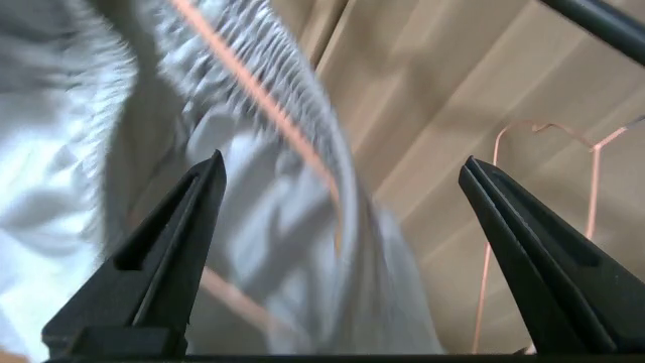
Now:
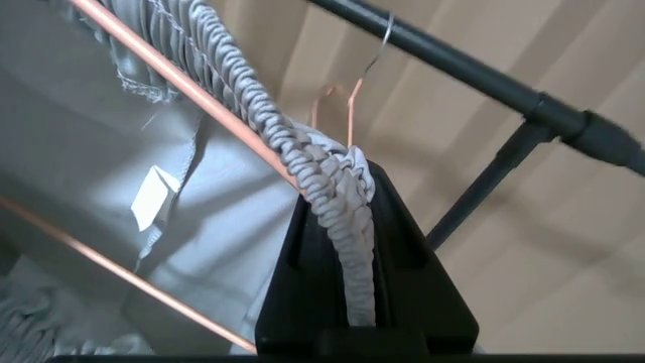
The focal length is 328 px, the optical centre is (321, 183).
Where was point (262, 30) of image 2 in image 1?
[450, 45]
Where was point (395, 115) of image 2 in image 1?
[576, 161]
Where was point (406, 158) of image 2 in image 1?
[573, 211]
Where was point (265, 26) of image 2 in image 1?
[455, 41]
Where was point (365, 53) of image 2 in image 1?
[564, 89]
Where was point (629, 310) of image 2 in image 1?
out of view
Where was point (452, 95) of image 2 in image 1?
out of view
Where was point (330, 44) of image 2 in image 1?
[523, 72]
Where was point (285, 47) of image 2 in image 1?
[469, 66]
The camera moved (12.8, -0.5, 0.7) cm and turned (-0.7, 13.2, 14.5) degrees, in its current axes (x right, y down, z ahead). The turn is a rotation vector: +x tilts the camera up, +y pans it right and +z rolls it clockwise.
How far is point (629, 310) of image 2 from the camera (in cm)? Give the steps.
Same point in image 1: out of view, so can't triangulate
Depth ≈ 66.1 cm
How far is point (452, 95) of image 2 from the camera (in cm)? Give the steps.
Same point in image 1: out of view, so can't triangulate
Depth ≈ 55.0 cm
